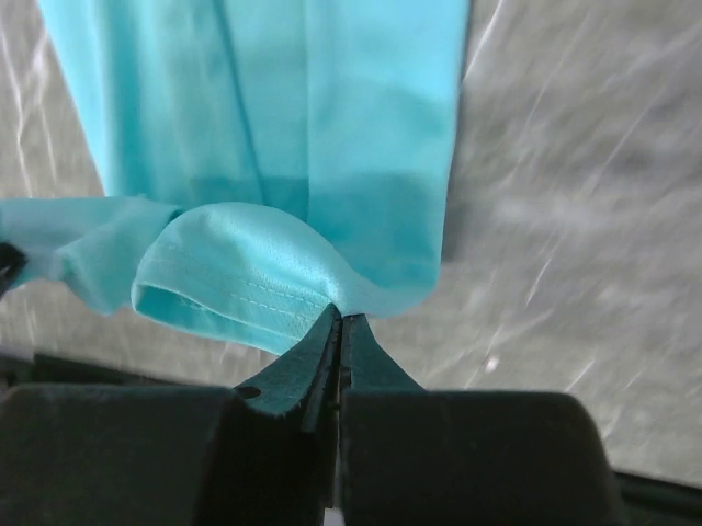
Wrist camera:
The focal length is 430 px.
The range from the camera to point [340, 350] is 104 mm.
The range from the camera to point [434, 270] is 236 mm.
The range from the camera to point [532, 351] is 254 mm.
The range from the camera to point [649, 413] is 249 mm.
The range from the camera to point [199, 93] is 235 mm.
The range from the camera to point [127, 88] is 245 mm.
